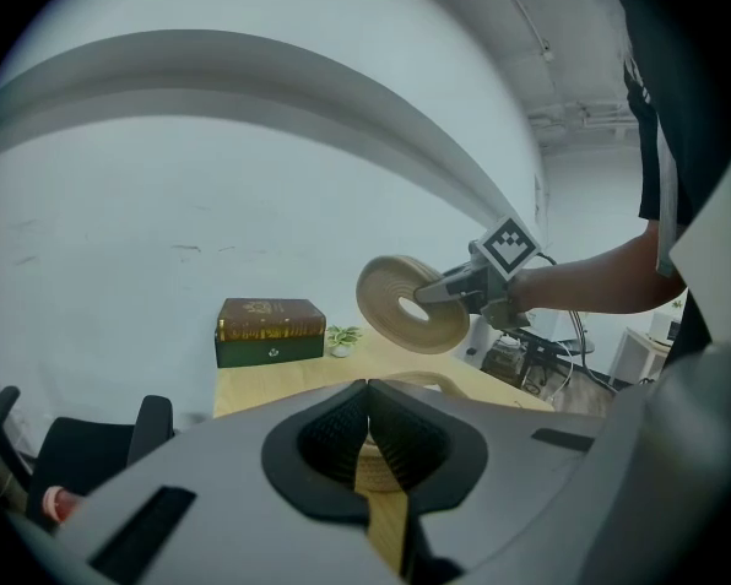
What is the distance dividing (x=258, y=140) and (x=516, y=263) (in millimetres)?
615

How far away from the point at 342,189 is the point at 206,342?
23.22 inches

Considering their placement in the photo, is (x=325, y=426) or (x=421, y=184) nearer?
(x=325, y=426)

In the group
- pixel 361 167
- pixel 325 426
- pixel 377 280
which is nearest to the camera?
pixel 325 426

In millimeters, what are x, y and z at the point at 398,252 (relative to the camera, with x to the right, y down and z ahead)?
(126, -157, 702)

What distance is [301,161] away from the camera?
437 millimetres

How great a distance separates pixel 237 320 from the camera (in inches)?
12.15

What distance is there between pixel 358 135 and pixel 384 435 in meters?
0.733

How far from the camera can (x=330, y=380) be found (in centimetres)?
36.3

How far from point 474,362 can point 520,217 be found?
1.279m

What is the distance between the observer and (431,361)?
504 millimetres

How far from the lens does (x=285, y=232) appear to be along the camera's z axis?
464 mm

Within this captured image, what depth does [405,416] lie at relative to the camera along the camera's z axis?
7.4cm

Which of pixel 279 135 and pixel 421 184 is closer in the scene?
pixel 279 135

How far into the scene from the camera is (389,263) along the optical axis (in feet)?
0.994

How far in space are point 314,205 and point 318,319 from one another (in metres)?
0.327

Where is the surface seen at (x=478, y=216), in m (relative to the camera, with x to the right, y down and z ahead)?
(0.725, -0.486, 1.032)

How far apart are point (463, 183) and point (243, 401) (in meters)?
1.240

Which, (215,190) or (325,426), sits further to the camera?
(215,190)

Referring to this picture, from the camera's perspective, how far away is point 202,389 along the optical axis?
15.51 inches

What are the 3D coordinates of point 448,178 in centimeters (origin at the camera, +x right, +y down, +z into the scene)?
(41.2, -56.7, 79.3)

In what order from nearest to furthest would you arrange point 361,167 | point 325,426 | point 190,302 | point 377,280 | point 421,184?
point 325,426 < point 377,280 < point 190,302 < point 361,167 < point 421,184

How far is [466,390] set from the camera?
37.0 centimetres
